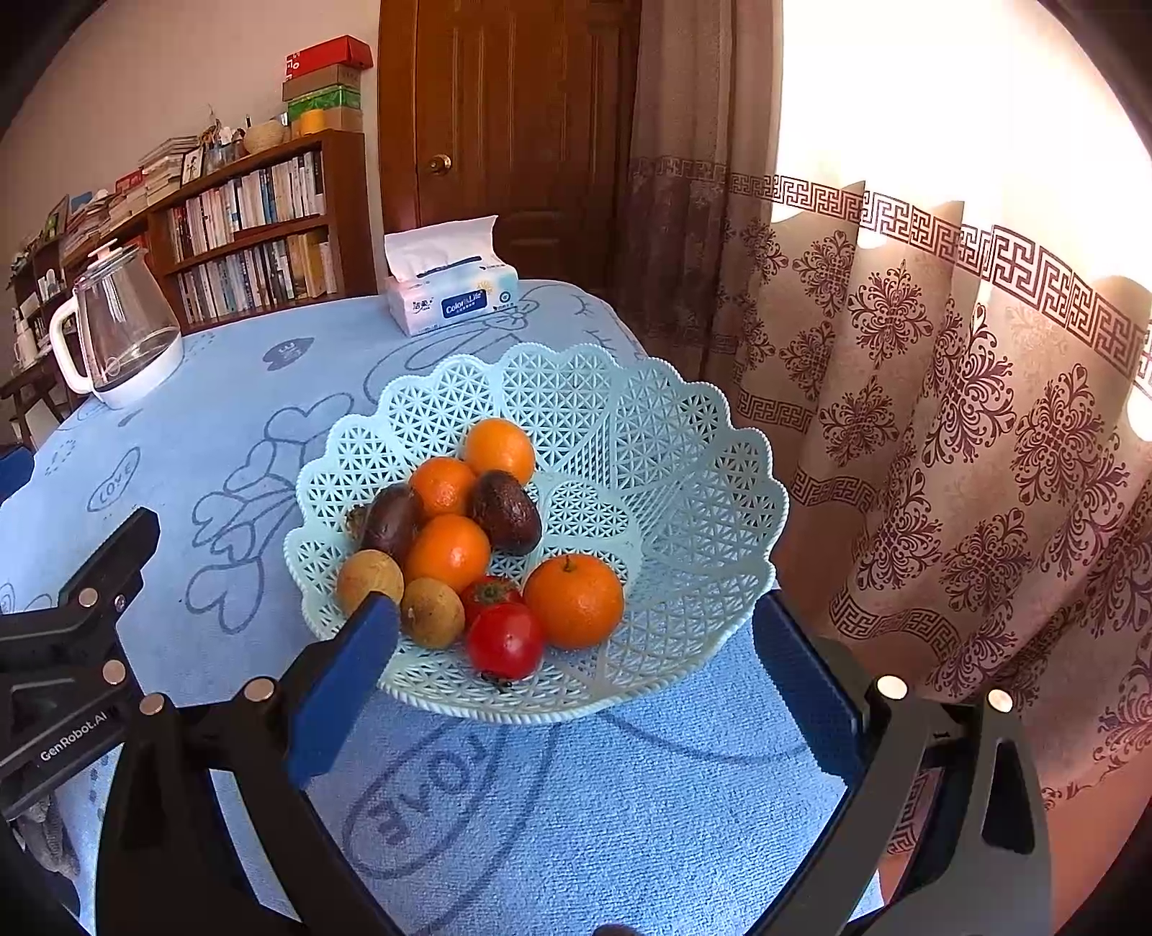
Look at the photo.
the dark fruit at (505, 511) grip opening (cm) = 2.4
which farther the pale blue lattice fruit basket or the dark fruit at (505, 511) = pale blue lattice fruit basket
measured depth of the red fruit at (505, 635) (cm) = 14.1
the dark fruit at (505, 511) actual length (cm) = 4.0
